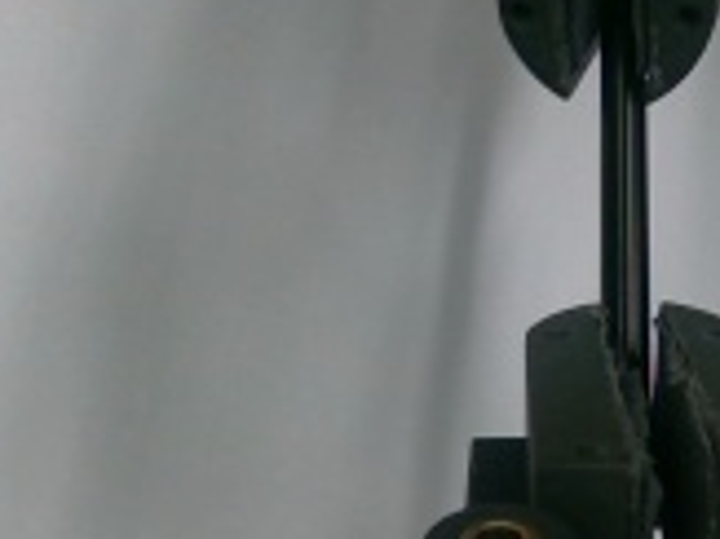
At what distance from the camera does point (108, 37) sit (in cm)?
22.8

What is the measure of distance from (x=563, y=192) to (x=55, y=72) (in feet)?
0.373

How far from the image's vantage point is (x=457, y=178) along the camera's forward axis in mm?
202

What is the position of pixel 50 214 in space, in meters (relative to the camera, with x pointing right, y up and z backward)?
(-0.062, 0.011, -0.215)

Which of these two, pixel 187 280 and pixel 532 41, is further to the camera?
pixel 187 280

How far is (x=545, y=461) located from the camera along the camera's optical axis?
7.7 centimetres

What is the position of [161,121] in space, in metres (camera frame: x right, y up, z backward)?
(-0.041, 0.031, -0.218)

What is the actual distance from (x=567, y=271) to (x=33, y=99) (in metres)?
0.121

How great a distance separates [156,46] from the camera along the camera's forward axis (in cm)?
22.5

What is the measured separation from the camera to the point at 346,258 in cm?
20.0

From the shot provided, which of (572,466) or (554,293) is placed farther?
(554,293)

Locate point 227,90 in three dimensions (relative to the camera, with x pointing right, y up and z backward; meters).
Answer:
(-0.027, 0.038, -0.218)

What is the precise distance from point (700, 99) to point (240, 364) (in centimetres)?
11.0

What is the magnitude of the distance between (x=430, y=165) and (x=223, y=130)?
45 mm

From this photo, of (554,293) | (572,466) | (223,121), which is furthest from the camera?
(223,121)

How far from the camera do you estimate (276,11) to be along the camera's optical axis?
8.79 inches

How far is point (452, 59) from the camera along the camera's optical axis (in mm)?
212

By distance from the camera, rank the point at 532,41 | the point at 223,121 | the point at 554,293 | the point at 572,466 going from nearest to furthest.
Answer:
1. the point at 572,466
2. the point at 532,41
3. the point at 554,293
4. the point at 223,121

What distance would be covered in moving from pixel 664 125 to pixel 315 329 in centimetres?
8.4

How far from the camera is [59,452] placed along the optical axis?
0.645 ft

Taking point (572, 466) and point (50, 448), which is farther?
point (50, 448)

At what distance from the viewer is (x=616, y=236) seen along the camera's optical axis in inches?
4.06

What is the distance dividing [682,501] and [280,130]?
146 mm
